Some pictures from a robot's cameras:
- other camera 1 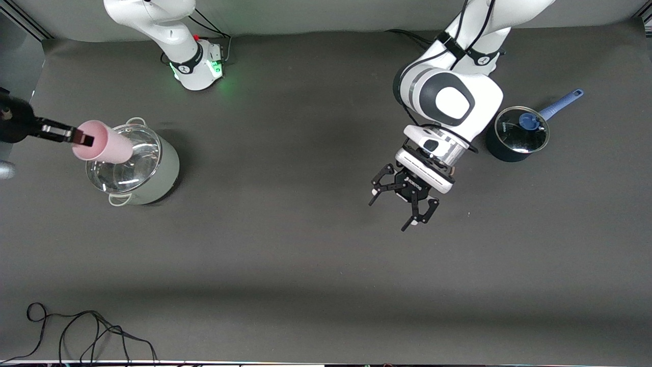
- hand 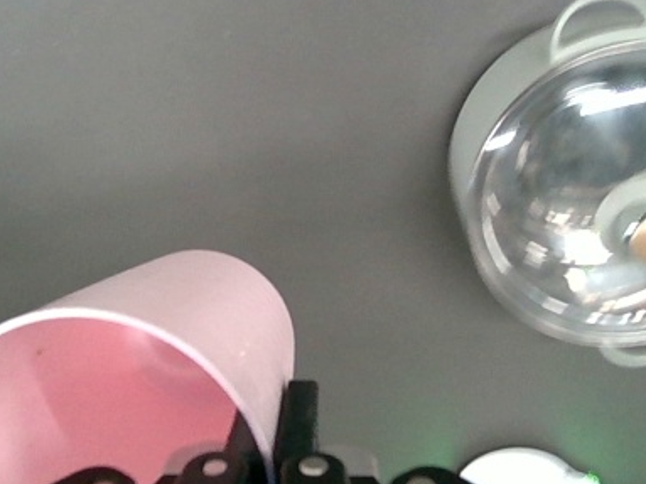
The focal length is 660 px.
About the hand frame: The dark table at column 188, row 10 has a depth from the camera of 56.6 cm.
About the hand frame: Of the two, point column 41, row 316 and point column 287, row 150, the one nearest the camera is point column 41, row 316.
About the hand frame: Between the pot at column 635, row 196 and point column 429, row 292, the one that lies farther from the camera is point column 429, row 292.
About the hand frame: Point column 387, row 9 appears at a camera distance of 55.2 cm.
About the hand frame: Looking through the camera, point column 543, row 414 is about 72.8 cm away.
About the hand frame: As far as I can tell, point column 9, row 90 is 61.1 cm from the camera.
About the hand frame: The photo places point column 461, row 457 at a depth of 76.6 cm.
